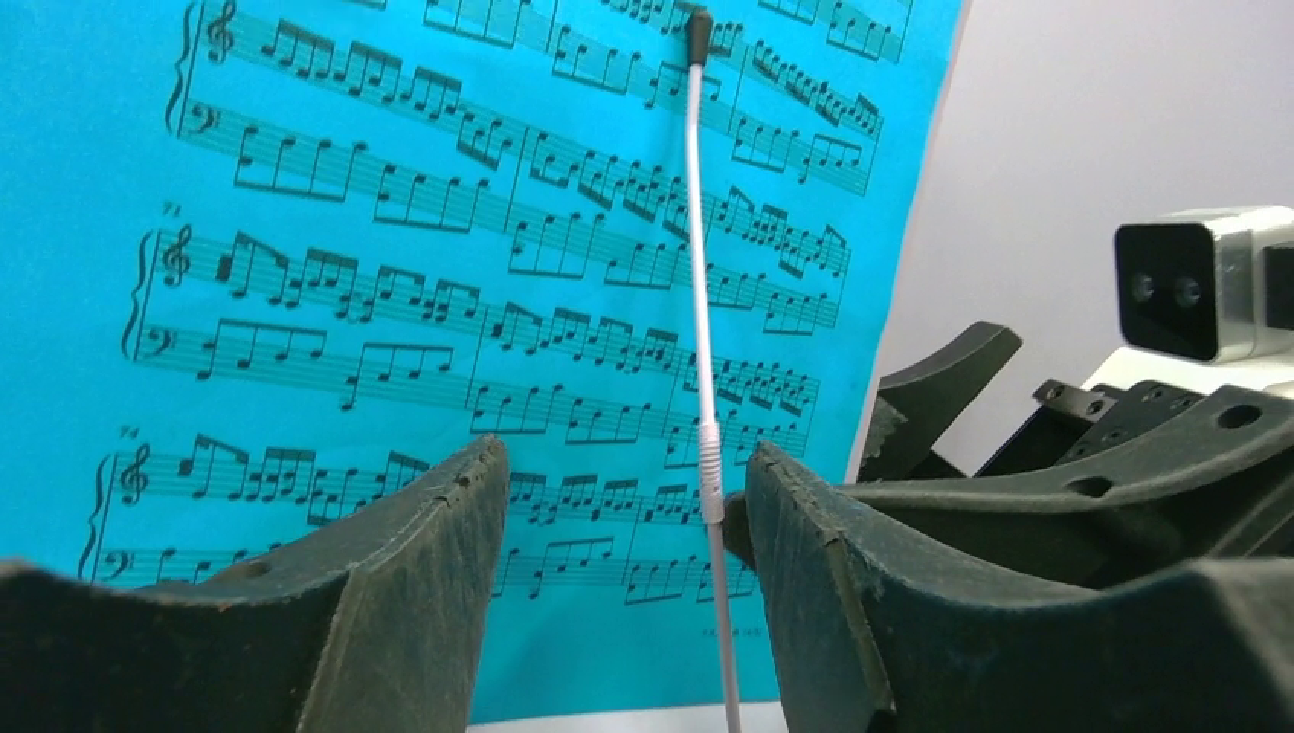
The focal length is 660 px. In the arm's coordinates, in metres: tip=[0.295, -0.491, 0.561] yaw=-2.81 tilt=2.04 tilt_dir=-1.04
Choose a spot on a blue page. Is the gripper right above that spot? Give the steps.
Blue page: pixel (344, 197)
Going straight down, the gripper lands at: (554, 613)
Gap right in the picture ≈ -0.072 m
Gap up in the picture ≈ 0.000 m
Picture right, in the arm's axes = (cos(yaw), sin(yaw)) = (cos(-2.81), sin(-2.81)) = (-0.946, -0.326)
Picture up, in the arm's axes = (-sin(yaw), cos(yaw)) = (0.326, -0.946)
Move = gap right · picture right + gap up · picture up = -0.072 · (-0.946, -0.326) + 0.000 · (0.326, -0.946) = (0.068, 0.023) m
New position = tip + move = (0.295, -0.491) + (0.068, 0.023) = (0.363, -0.468) m
Length of the move = √(0.068² + 0.023²) = 0.072 m
Lined up (within 0.02 m)? 0.072 ≥ 0.02, so no
